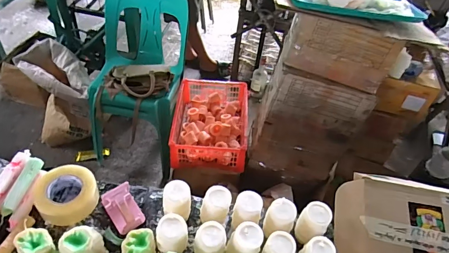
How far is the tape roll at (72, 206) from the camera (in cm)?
81.9
